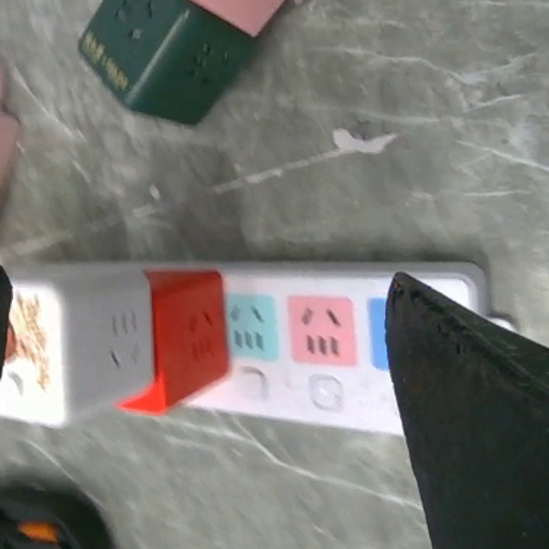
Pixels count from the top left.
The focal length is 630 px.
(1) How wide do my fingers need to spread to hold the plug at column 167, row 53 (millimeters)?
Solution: That'd be about 72 mm.
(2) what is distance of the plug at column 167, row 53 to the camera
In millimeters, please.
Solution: Roughly 280 mm.
